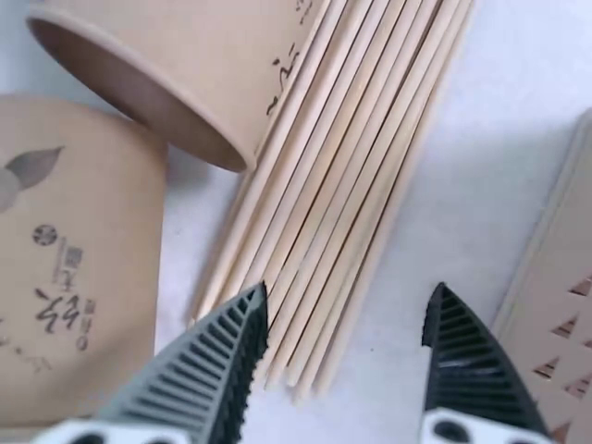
1. Find the distance between the wooden chopsticks near (351,185) and the camera. [cm] Digits only.
15.8
2. Find the distance between point (508,273) and the camera. [cm] Digits only.
16.6
3. Find the distance between point (580,356) and the camera. [cm] Digits only.
12.3
